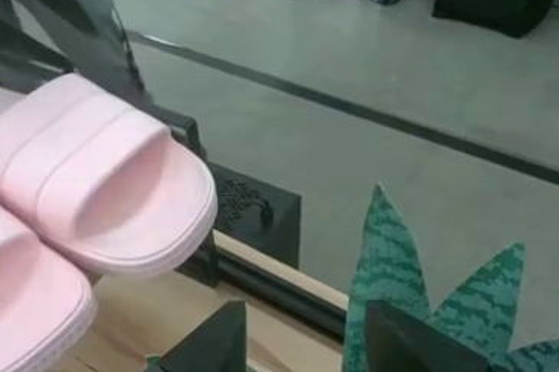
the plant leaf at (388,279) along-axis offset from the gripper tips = 10.7 cm.
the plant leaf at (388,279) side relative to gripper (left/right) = Right.
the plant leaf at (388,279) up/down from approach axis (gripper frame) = Down 4.2 cm.
